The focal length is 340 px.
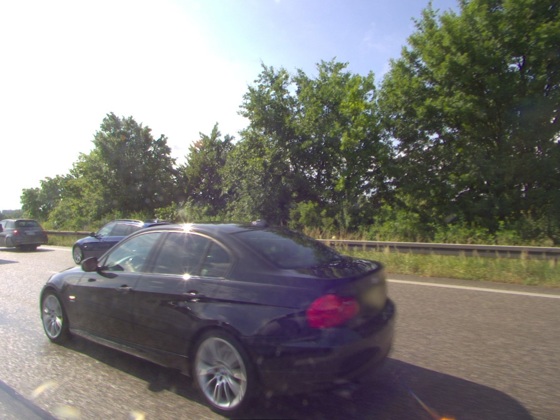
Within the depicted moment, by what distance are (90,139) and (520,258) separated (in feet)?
86.3

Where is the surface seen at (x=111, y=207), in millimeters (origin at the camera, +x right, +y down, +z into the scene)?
(-11952, -203, 23680)

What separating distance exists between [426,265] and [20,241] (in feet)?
54.4

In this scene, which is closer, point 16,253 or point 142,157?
point 16,253

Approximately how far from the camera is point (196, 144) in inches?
913

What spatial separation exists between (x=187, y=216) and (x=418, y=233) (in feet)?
38.4

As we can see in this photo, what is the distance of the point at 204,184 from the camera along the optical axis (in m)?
20.9

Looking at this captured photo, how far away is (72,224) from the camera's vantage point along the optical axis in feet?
80.2

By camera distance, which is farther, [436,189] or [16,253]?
[16,253]

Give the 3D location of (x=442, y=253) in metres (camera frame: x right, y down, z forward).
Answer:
(4.41, 1.14, 9.57)

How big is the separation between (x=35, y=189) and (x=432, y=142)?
134 ft

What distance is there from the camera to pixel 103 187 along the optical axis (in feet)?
78.4

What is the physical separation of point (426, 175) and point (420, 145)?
1823mm

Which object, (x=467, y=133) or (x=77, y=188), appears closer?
(x=467, y=133)

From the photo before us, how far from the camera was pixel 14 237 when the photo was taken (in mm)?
15089

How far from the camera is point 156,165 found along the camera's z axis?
79.5ft

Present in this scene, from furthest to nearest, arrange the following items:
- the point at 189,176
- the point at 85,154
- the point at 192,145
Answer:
the point at 85,154, the point at 192,145, the point at 189,176

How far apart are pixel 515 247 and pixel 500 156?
10.3 feet

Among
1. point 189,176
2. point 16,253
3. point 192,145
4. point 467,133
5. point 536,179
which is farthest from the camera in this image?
point 192,145

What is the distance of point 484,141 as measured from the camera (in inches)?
505

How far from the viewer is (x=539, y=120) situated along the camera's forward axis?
11.7 m

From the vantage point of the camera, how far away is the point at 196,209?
2073 cm

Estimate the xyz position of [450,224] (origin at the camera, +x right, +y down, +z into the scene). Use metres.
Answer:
(6.37, 0.54, 13.25)
